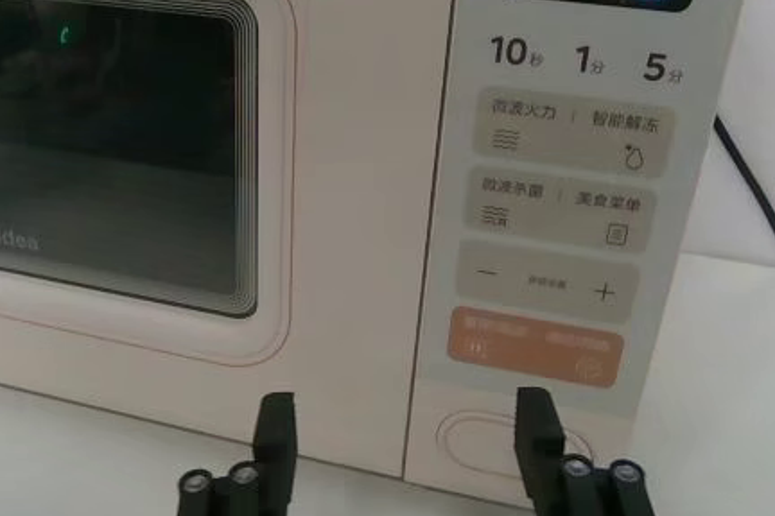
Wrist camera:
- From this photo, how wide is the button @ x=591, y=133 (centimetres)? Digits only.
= 2.1
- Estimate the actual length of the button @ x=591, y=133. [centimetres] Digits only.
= 5.8
